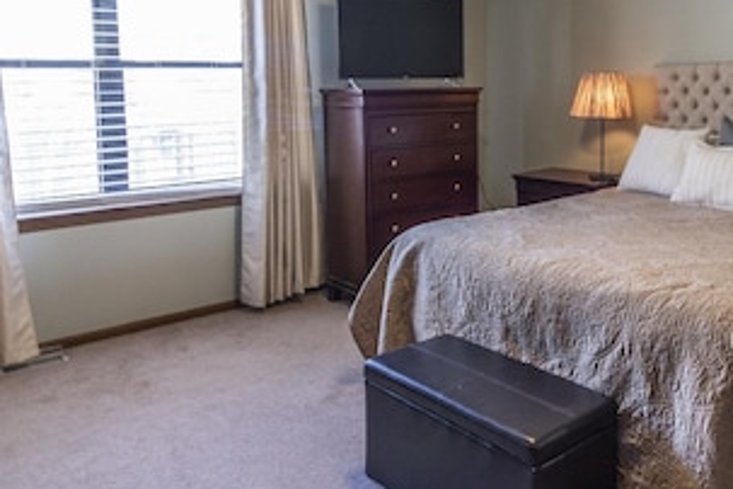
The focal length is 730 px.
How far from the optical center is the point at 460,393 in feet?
7.40

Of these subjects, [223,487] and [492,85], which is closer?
[223,487]

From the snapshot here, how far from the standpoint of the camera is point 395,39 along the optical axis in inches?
188

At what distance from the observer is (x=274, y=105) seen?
14.6 feet

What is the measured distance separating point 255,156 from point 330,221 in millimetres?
684

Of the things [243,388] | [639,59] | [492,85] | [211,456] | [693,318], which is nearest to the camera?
[693,318]

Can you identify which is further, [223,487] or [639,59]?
[639,59]

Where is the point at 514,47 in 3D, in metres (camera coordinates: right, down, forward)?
(1.12, -1.49, 5.28)

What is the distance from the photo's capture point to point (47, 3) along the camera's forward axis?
12.6 ft

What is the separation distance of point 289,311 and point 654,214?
7.53ft

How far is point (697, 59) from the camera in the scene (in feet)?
13.3

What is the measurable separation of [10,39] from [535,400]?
124 inches

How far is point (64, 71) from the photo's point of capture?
395 cm

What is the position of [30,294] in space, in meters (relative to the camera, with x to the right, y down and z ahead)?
(-1.67, 0.22, 4.03)

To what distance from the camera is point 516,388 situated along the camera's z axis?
2253 mm

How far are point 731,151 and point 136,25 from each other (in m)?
3.23

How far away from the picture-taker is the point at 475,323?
2674 mm

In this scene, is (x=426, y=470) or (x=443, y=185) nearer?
(x=426, y=470)

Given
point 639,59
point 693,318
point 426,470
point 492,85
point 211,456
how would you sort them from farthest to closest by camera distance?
1. point 492,85
2. point 639,59
3. point 211,456
4. point 426,470
5. point 693,318

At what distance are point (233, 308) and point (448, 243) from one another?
6.97 ft

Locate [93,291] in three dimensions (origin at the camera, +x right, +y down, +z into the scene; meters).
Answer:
(-1.43, 0.23, 4.21)

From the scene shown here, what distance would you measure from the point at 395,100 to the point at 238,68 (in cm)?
97

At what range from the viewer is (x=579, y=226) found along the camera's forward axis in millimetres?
3050
